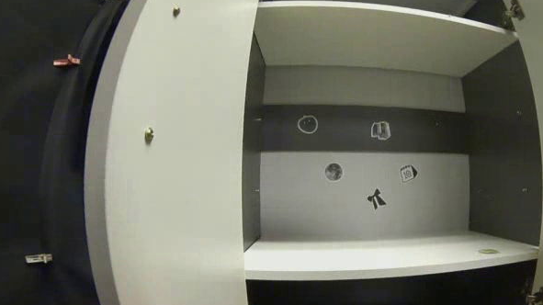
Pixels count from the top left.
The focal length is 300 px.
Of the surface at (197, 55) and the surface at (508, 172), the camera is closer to the surface at (197, 55).
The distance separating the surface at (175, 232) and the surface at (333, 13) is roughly 45.2 cm.
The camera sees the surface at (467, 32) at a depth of 41.7 cm.
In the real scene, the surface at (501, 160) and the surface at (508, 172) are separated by 3.8 cm, point to point.
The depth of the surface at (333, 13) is 44.7 cm.
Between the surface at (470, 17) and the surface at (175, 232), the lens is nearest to the surface at (175, 232).
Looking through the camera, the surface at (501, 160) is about 45.2 cm away.
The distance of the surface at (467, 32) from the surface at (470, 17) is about 20.4 cm.
